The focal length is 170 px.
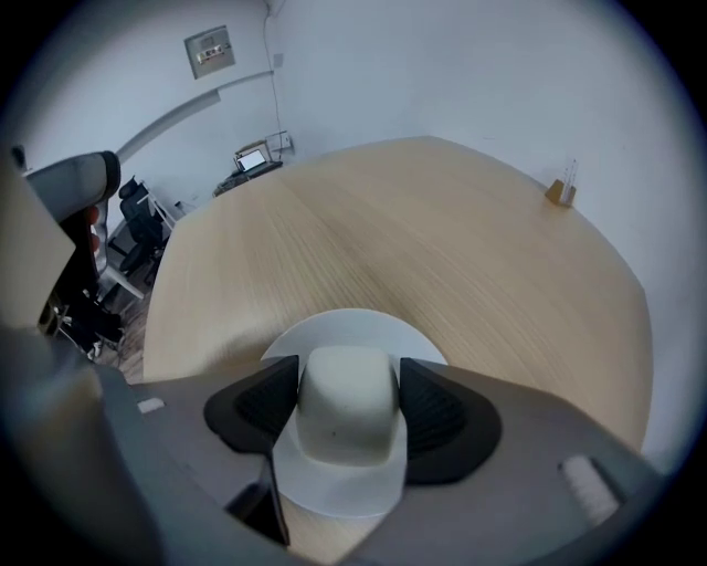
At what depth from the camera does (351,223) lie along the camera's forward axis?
223 mm

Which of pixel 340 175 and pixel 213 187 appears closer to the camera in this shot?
pixel 340 175

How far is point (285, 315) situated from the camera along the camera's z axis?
0.506 ft

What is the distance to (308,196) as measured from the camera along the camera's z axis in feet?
0.926

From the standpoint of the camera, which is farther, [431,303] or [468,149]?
[468,149]

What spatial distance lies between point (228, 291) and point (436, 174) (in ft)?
1.400

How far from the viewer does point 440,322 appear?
138 millimetres

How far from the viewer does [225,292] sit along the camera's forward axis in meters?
0.176

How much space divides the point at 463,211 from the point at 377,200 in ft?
0.451

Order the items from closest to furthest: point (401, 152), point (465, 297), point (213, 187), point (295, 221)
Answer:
point (465, 297) < point (295, 221) < point (401, 152) < point (213, 187)

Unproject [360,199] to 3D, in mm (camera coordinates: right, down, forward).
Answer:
(12, -131, 258)

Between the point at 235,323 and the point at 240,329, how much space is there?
0.011 m

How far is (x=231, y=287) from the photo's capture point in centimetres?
17.8

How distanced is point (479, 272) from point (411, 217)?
0.382ft

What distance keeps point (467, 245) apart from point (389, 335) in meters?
0.153

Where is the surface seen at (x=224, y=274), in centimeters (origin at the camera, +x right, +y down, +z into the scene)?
(-17.2, -0.7, 19.2)

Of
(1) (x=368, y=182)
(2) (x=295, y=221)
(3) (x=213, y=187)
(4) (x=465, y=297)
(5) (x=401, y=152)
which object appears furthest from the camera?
(3) (x=213, y=187)

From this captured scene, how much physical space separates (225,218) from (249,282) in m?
0.207

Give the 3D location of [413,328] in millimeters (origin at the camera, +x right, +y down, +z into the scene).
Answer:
(49, 40, 128)

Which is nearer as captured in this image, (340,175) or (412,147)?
(340,175)

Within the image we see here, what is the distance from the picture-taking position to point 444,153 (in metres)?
0.385

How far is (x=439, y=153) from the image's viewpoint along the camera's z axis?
1.265 feet

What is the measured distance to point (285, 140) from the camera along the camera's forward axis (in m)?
1.593
